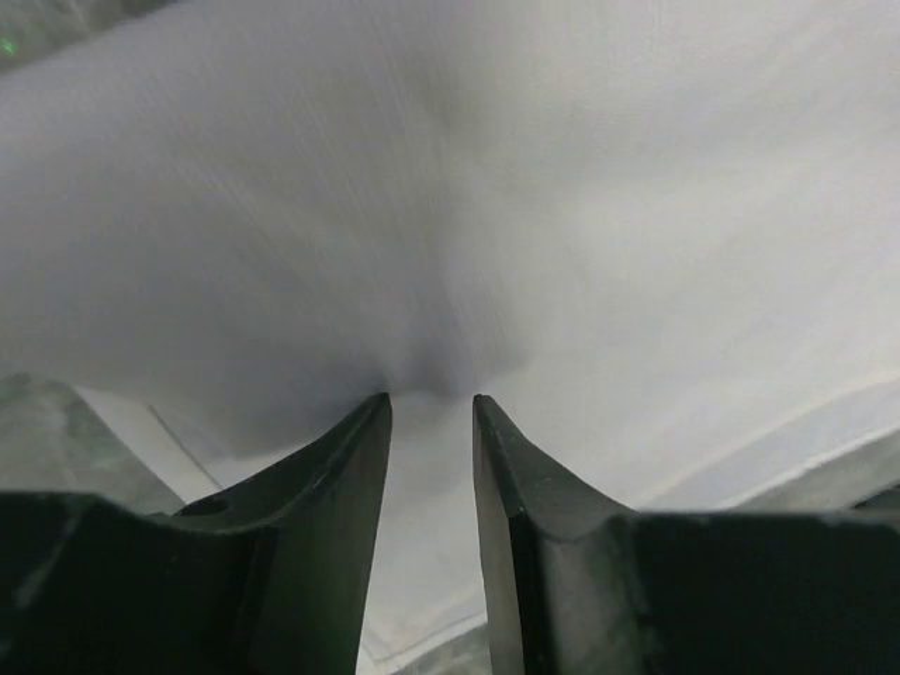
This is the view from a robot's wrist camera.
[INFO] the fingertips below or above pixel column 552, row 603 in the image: above
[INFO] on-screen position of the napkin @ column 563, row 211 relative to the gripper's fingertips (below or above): above
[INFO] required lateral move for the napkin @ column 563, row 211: right
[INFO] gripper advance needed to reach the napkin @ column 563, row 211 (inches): 1.3
